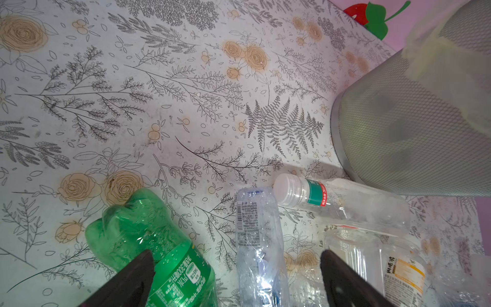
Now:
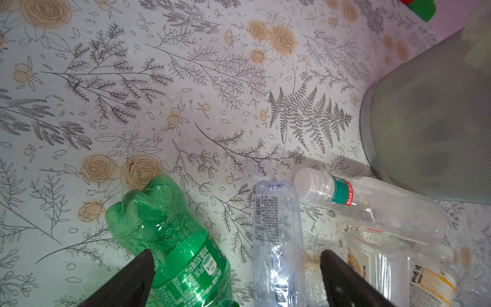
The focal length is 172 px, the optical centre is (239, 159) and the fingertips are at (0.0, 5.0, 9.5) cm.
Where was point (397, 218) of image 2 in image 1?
[369, 215]
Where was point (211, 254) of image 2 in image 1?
[194, 263]
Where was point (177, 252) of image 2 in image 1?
[161, 264]
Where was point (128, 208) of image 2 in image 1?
[109, 225]
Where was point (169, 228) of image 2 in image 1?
[151, 240]
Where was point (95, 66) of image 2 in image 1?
[73, 86]
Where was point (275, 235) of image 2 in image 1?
[256, 239]
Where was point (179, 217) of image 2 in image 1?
[162, 230]
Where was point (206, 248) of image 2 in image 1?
[190, 257]
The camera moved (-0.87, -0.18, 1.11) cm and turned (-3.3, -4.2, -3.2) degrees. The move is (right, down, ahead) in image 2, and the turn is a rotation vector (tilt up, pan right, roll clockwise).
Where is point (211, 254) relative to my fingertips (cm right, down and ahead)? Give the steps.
In image 1: (194, 263)
Lens distortion: small
Corrected for the turn = (194, 263) rotated by (3.3, 4.2, 3.2) degrees = (203, 246)
Parallax in x = 203 - 211 = -8 px, too small to triangulate
Estimated depth ≈ 14.8 cm
Right of the camera ≈ -2.5 cm
Down from the camera ≈ 7.7 cm
Offset = (right, down, depth) - fingertips = (-2.5, 7.7, 14.8) - (0.0, 5.0, 9.5) = (-2.5, 2.7, 5.3) cm
Between the fingers? no
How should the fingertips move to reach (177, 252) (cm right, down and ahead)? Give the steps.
In image 1: (161, 264)
Lens distortion: small
Corrected for the turn = (161, 264) rotated by (3.3, 4.2, 3.2) degrees = (173, 244)
Parallax in y = 244 - 252 = -8 px, too small to triangulate
Estimated depth ≈ 13.5 cm
Right of the camera ≈ -4.9 cm
Down from the camera ≈ 6.9 cm
Offset = (right, down, depth) - fingertips = (-4.9, 6.9, 13.5) - (0.0, 5.0, 9.5) = (-4.9, 1.9, 4.0) cm
Between the fingers? no
